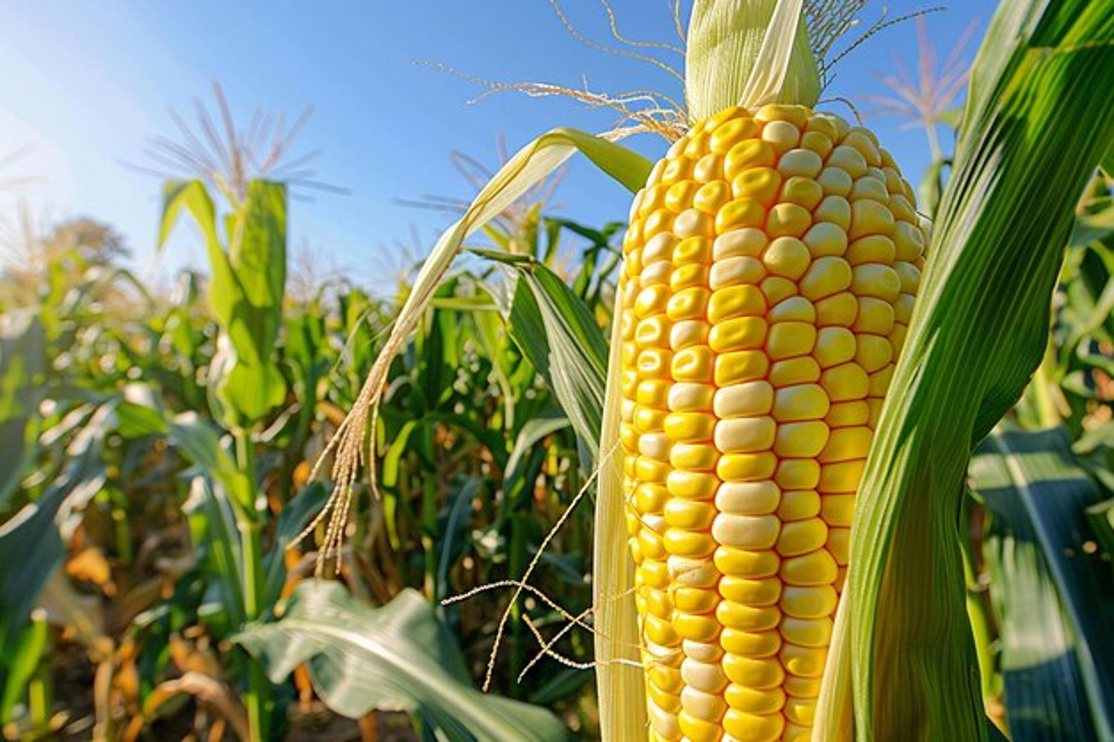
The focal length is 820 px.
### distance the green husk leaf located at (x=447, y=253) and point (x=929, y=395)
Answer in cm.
8.6 centimeters

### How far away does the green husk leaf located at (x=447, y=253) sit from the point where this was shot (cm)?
15.0 centimeters

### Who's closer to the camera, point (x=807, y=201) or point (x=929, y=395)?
point (x=929, y=395)

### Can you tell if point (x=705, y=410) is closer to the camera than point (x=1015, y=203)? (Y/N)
N

